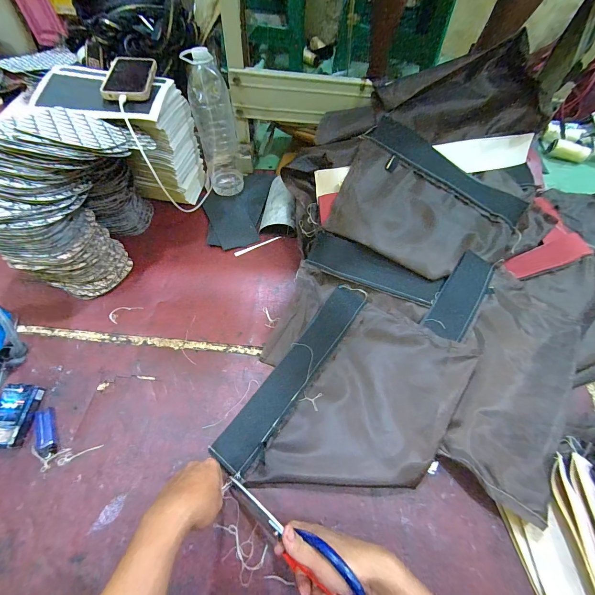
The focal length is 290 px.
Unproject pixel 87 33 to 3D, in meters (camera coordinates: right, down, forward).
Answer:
(-0.545, -0.686, 0.746)

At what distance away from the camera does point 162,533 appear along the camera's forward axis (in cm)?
29.3

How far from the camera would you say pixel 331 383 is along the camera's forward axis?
53.3 cm

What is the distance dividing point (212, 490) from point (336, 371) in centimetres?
27.7

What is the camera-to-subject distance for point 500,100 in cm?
69.7

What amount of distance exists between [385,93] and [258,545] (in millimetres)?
933

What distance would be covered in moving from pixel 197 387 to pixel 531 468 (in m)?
0.587

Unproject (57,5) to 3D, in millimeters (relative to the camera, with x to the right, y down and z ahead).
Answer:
(-848, -1032, 1016)

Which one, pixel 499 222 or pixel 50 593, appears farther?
pixel 499 222

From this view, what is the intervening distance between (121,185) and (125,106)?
0.513 ft

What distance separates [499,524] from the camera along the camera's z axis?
47.0 centimetres

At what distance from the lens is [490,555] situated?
1.487ft

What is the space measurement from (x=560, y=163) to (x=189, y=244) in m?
1.309

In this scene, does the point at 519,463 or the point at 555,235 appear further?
the point at 555,235

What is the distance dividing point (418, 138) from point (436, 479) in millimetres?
723

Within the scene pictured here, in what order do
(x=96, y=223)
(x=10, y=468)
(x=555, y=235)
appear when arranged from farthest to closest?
1. (x=555, y=235)
2. (x=96, y=223)
3. (x=10, y=468)

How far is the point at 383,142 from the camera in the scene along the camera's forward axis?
2.242ft

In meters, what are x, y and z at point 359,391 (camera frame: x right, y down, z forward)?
(0.115, 0.173, 0.528)

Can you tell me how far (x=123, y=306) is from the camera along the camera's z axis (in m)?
0.613

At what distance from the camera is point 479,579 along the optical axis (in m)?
0.443

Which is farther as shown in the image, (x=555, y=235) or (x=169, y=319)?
(x=555, y=235)

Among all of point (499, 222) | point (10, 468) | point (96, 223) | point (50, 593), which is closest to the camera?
point (50, 593)

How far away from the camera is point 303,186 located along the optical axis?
661 millimetres
